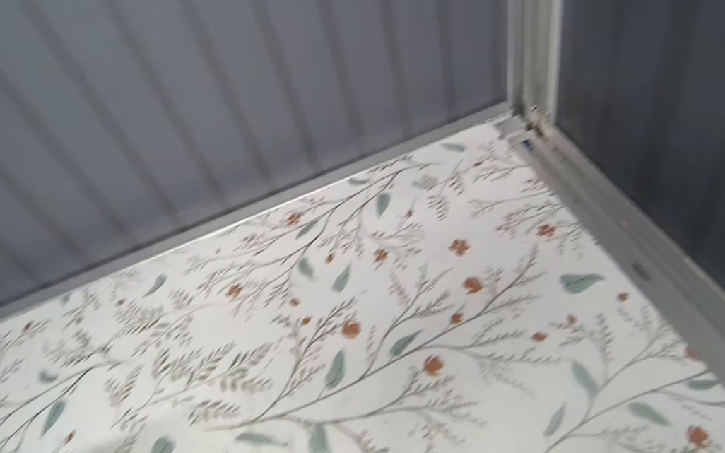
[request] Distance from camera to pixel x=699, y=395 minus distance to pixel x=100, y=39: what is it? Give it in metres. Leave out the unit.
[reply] -0.10
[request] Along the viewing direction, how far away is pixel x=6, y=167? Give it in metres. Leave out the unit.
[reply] 0.45
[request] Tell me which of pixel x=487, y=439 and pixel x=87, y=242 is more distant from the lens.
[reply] pixel x=87, y=242
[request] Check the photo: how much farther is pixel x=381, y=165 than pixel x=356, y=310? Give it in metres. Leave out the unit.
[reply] 0.11
